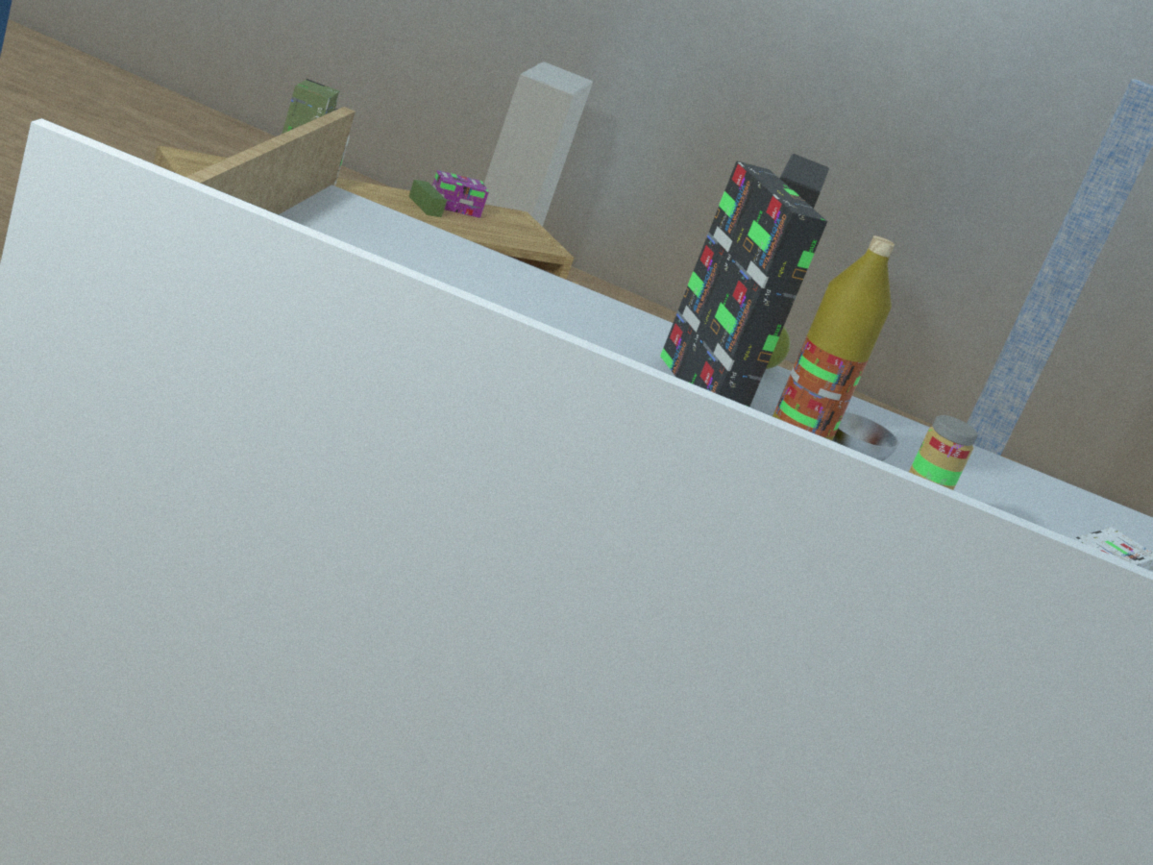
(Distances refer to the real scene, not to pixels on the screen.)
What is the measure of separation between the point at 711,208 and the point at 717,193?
0.051 metres

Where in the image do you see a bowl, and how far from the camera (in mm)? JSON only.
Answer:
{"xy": [866, 436], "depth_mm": 2380}

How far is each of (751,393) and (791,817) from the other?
0.738 m

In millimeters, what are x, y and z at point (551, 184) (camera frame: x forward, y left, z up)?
(4975, 75, 735)

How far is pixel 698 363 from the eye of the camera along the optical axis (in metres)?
2.344

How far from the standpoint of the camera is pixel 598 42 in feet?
17.774

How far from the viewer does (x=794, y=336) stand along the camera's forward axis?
5.509m

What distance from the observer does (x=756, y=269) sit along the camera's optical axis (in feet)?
7.338

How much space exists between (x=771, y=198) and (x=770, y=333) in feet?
0.586

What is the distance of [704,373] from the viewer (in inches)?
91.39

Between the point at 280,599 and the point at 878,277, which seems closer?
the point at 280,599

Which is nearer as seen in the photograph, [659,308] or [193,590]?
[193,590]

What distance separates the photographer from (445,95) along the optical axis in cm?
562.3

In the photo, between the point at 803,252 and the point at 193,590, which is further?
the point at 803,252

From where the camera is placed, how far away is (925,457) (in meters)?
2.202

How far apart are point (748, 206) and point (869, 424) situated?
1.179 feet

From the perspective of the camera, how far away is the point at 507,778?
1.758 m

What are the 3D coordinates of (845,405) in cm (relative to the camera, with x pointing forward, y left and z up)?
(225.6, -36.0, 3.7)
